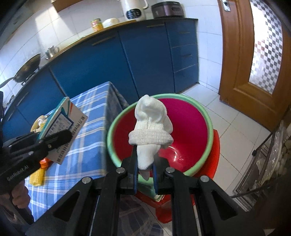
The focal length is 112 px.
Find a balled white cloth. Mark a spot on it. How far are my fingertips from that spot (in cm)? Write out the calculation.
Where the fingertips would meet: pixel (145, 150), depth ≈ 12.9 cm
Balled white cloth: pixel (152, 127), depth ≈ 11.0 cm
Forward = object depth − fingertip depth = 11.0 − 12.9 = -1.9 cm
Right of the fingertips ≈ 0.6 cm
Down from the fingertips ≈ -2.9 cm
Total distance = √(forward² + right² + down²) = √((-1.9)² + 0.6² + (-2.9)²) = 3.5 cm
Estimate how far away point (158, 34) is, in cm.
63.7
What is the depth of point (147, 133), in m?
0.104
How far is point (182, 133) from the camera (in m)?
0.378
